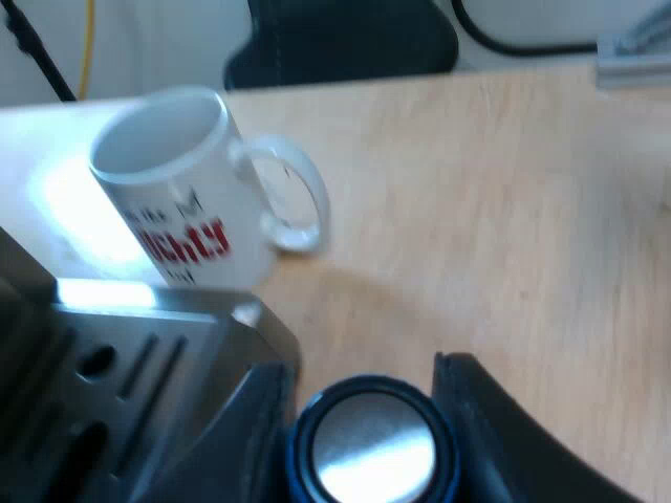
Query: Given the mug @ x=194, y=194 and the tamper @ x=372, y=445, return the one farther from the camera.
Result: I think the mug.
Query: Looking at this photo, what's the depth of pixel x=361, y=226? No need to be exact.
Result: Its depth is about 40 centimeters.
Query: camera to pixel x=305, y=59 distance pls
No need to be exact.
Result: Close to 92 centimeters.
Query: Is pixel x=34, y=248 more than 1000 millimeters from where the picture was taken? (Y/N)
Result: N.
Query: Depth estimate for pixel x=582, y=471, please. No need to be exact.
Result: Somewhere near 8 centimeters.
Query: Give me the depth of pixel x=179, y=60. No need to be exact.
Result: About 123 centimeters.
